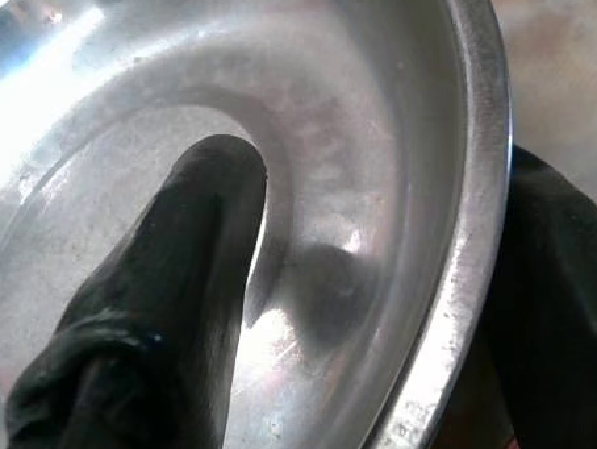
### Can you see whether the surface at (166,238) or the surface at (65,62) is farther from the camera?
the surface at (65,62)

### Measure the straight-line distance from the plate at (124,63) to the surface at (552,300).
15.9 centimeters

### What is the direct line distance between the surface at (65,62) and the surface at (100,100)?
1.8 centimeters

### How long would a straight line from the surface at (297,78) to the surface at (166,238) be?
8.5 centimeters

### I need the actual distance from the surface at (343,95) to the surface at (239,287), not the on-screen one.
6.1 centimeters

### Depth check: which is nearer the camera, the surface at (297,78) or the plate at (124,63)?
the surface at (297,78)

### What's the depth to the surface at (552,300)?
6.1 centimeters

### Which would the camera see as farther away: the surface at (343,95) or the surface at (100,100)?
the surface at (100,100)

